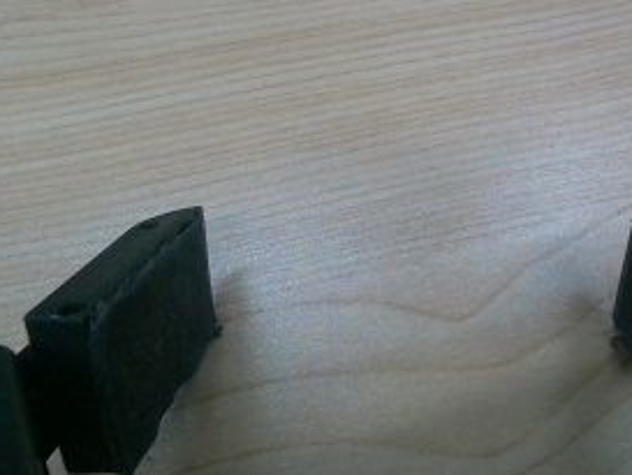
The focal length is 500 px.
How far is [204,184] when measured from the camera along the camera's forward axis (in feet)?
0.385

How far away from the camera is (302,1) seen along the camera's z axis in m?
0.140

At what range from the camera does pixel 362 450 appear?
0.091 m

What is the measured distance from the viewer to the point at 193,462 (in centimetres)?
9.3

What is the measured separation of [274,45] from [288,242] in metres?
0.058

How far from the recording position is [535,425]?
0.089 m

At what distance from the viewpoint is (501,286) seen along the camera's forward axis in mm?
100

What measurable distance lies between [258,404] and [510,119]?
0.086 meters

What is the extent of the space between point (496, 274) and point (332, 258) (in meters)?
0.034

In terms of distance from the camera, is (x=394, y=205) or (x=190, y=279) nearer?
(x=190, y=279)

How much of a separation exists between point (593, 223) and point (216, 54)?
0.102 m

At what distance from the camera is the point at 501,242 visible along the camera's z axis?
0.343 feet

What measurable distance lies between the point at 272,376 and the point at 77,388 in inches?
1.59

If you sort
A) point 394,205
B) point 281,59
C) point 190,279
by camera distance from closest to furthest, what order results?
1. point 190,279
2. point 394,205
3. point 281,59

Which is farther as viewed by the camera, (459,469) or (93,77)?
(93,77)

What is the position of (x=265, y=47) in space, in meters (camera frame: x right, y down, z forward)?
(-0.013, -0.050, 0.133)

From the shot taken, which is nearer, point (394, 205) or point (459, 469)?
point (459, 469)

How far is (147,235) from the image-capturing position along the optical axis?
82 mm

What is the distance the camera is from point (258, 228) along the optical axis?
0.111 meters

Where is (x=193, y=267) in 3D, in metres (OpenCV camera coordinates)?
(-0.020, 0.005, 0.085)

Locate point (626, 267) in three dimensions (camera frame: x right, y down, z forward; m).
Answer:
(0.054, 0.005, 0.082)

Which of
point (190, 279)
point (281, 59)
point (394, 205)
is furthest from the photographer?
point (281, 59)
